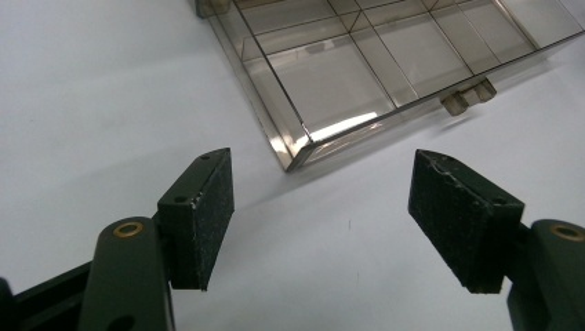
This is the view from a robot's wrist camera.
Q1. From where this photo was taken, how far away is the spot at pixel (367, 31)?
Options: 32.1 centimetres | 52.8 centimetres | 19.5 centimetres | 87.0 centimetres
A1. 19.5 centimetres

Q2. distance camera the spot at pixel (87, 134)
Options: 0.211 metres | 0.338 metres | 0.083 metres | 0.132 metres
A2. 0.132 metres

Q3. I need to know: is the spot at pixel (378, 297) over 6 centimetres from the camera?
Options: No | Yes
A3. Yes

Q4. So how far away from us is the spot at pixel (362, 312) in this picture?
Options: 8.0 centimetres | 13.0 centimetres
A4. 13.0 centimetres

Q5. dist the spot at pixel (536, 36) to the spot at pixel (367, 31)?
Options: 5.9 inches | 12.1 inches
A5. 5.9 inches

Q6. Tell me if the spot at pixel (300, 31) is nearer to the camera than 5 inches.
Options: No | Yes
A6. No

